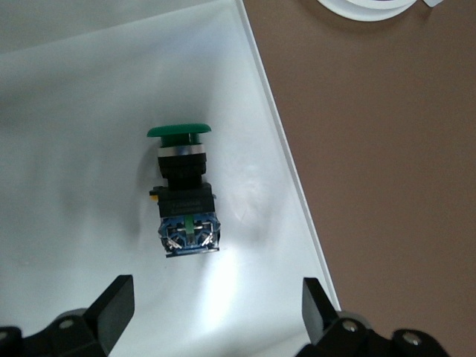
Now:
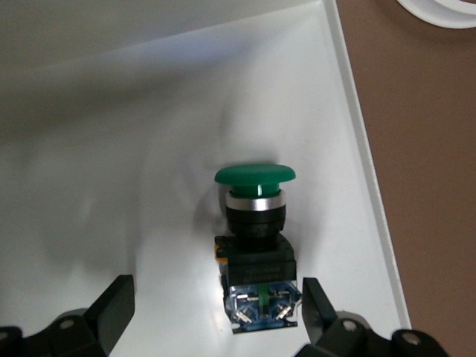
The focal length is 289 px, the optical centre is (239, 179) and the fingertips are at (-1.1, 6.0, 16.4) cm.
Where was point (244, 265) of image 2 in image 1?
[171, 200]
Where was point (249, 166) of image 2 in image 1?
[176, 125]
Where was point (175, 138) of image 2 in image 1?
[118, 109]
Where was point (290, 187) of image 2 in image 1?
[212, 142]
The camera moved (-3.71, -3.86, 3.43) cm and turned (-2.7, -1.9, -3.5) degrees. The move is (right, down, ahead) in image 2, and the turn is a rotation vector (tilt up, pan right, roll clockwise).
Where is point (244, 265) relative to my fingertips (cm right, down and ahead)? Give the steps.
Same point in image 1: (171, 200)
Lens distortion: small
Corrected for the turn = (171, 200) rotated by (2.7, 1.9, 3.5) degrees = (180, 182)
Parallax in y = 182 - 265 = -83 px
Pixels from centre = 182 - 179 = 3 px
Depth = (focal length * move down - pixels from centre * move ahead) / parallax = (289 * (-3.86) - 3 * 3.43) / (-83) = (-1115.54 - 10.29) / (-83) = -1125.83 / (-83) = 13.6 cm
Right of the camera = (x - centre x) * depth / focal length = (244 - 239) * 13.6 / 289 = 0.2 cm
Down from the camera = (y - centre y) * depth / focal length = (265 - 179) * 13.6 / 289 = 4.0 cm
Offset = (right, down, depth) - fingertips = (0.2, 4.0, 13.6) - (-1.1, 6.0, 16.4) = (1.3, -2.0, -2.8) cm
Between the fingers? no
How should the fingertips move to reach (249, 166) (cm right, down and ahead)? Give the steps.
Same point in image 1: (176, 125)
Lens distortion: small
Corrected for the turn = (176, 125) rotated by (2.7, 1.9, 3.5) degrees = (189, 108)
Parallax in x = 189 - 249 = -60 px
Pixels from centre = 189 - 239 = -50 px
Depth = (focal length * move right - pixels from centre * move ahead) / parallax = (289 * (-3.71) - (-50) * 3.43) / (-60) = (-1072.19 - (-171.5)) / (-60) = -900.69 / (-60) = 15.0 cm
Right of the camera = (x - centre x) * depth / focal length = (249 - 239) * 15.0 / 289 = 0.5 cm
Down from the camera = (y - centre y) * depth / focal length = (166 - 179) * 15.0 / 289 = -0.7 cm
Offset = (right, down, depth) - fingertips = (0.5, -0.7, 15.0) - (-1.1, 6.0, 16.4) = (1.6, -6.7, -1.4) cm
Between the fingers? no
